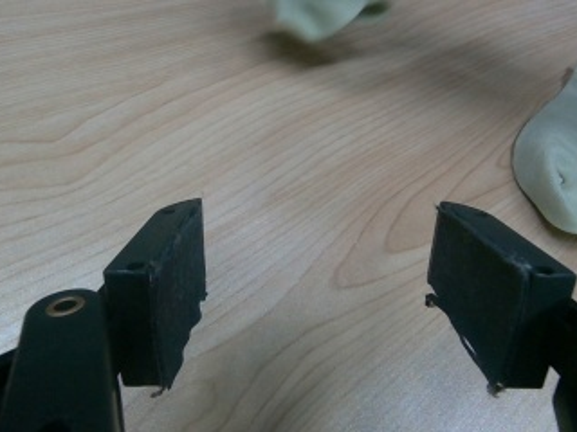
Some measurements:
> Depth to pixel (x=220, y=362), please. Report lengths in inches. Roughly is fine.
Roughly 5 inches from the viewpoint.
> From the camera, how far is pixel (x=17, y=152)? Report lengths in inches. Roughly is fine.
6 inches.
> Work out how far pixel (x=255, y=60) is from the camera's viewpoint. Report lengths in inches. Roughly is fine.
Roughly 9 inches.
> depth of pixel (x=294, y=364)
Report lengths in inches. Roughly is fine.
That's 5 inches.
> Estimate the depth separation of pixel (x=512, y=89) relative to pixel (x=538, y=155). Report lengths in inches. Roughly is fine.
2 inches behind.
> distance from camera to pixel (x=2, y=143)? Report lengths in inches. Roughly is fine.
Pixel (x=2, y=143) sits about 6 inches away.
